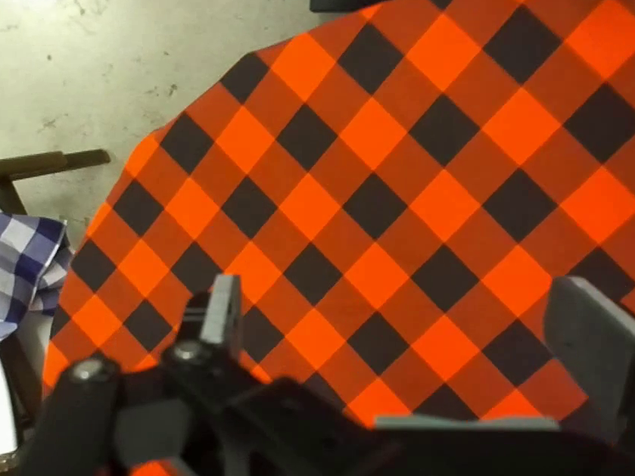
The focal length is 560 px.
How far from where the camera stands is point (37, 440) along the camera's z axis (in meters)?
0.089

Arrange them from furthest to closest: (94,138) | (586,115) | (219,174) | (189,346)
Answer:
(94,138)
(219,174)
(586,115)
(189,346)

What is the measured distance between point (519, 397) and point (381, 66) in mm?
289

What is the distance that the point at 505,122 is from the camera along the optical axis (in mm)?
426

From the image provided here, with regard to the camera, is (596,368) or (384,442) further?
(596,368)

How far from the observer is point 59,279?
98.0cm

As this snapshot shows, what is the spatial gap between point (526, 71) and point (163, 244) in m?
0.344

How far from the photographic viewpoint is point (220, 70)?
51.92 inches

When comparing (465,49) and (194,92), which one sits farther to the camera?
(194,92)

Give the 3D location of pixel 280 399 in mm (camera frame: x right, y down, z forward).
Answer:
(-6, 27, 94)

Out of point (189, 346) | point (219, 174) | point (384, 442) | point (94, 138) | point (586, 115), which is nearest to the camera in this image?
point (384, 442)

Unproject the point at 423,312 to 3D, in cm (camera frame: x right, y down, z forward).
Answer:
(8.8, 6.3, 47.0)

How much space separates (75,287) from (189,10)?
948mm

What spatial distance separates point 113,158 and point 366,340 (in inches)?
45.61

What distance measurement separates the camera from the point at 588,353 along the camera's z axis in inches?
5.67

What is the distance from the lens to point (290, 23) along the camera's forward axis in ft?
4.106

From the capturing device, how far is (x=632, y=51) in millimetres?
397

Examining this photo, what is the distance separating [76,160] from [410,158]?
111.5 cm

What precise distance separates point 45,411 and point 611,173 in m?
0.419

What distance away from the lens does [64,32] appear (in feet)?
4.594

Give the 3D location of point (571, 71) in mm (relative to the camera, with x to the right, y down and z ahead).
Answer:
(182, -120, 408)

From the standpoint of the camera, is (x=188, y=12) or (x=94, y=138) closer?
(x=188, y=12)

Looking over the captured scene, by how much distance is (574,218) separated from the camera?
0.426 m
